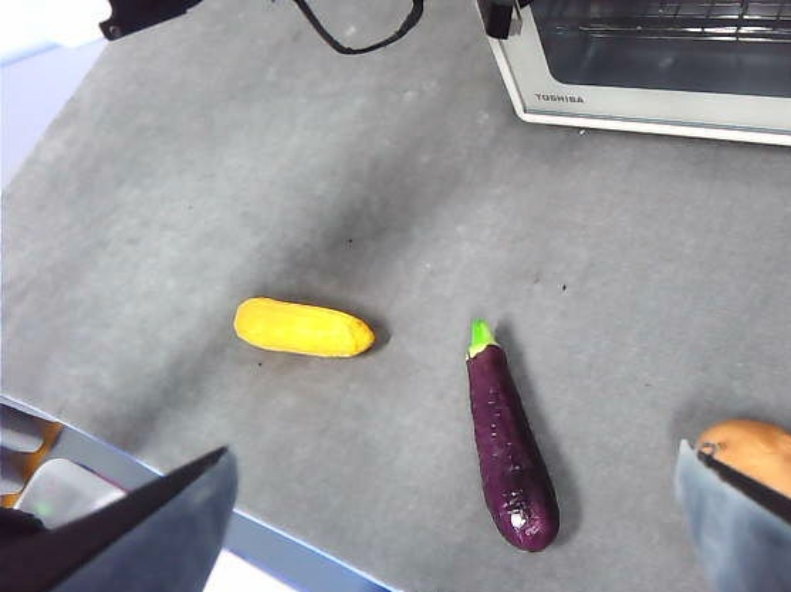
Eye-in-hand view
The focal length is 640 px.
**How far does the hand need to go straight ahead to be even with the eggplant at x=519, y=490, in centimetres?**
23.0

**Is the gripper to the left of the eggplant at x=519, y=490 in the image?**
yes

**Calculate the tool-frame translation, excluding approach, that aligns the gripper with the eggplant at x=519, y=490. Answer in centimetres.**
right by 3.5 and down by 16.5

